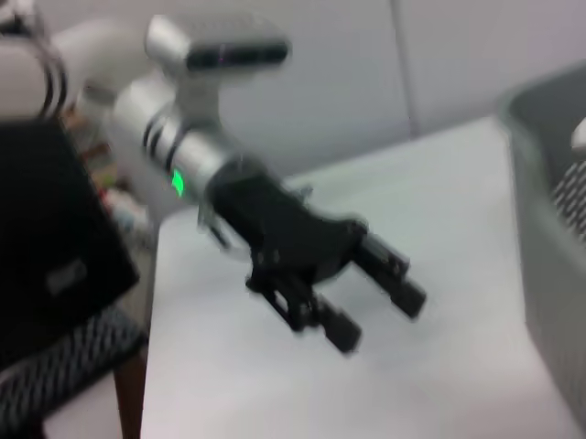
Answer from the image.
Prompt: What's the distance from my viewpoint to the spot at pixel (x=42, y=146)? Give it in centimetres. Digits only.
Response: 61.8

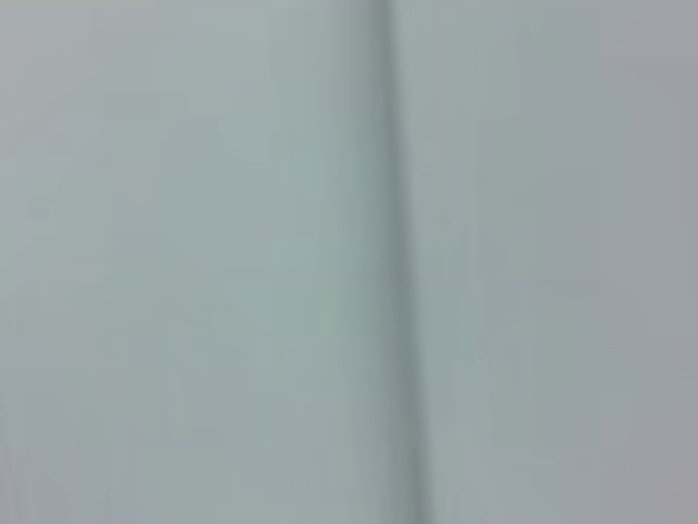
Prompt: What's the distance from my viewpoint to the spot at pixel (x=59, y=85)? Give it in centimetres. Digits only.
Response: 61.4

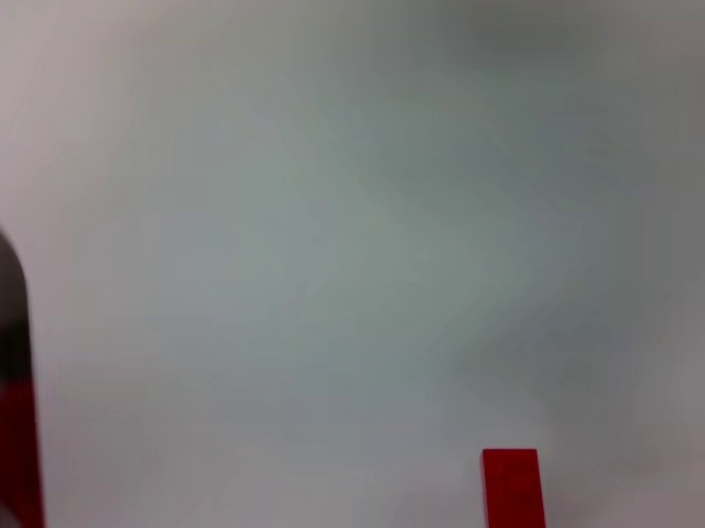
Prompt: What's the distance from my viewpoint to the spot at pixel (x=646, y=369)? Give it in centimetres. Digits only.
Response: 24.2

